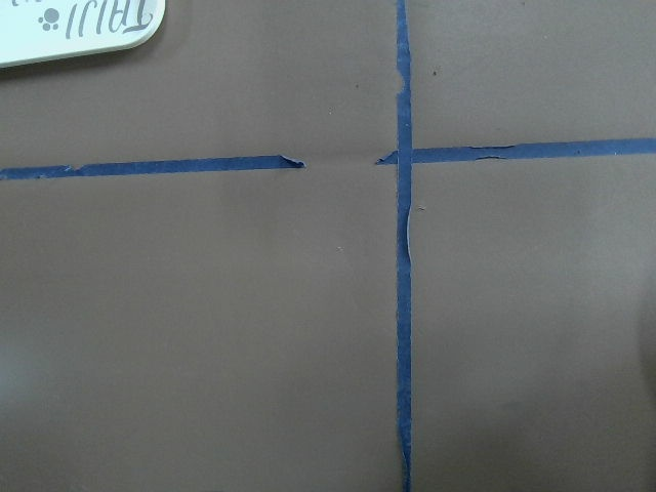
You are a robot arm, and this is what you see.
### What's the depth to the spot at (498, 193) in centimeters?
32.2 centimeters

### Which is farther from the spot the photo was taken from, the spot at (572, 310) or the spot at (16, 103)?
the spot at (16, 103)

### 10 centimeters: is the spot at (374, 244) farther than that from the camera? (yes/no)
yes

